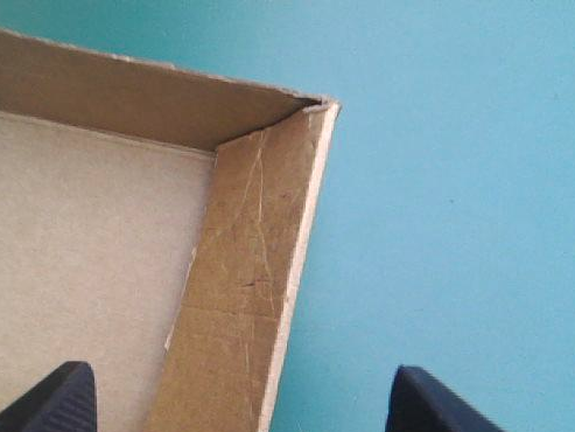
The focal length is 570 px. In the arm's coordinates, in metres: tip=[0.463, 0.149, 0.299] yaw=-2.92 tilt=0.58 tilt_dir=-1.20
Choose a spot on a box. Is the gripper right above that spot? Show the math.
Box: pixel (71, 203)
Going straight down, the gripper lands at: (268, 387)
Offset right in the picture ≈ -0.116 m
Offset up in the picture ≈ 0.102 m
Picture right, in the arm's axes = (cos(yaw), sin(yaw)) = (cos(-2.92), sin(-2.92)) = (-0.976, -0.220)
Picture up, in the arm's axes = (-sin(yaw), cos(yaw)) = (0.220, -0.976)
Move = offset right · picture right + offset up · picture up = -0.116 · (-0.976, -0.220) + 0.102 · (0.220, -0.976) = (0.136, -0.074) m
Target = tip + move = (0.463, 0.149) + (0.136, -0.074) = (0.599, 0.075) m
Length of the move = √(0.136² + (-0.074)²) = 0.155 m
Lined up (within 0.02 m)? 0.155 ≥ 0.02, so no
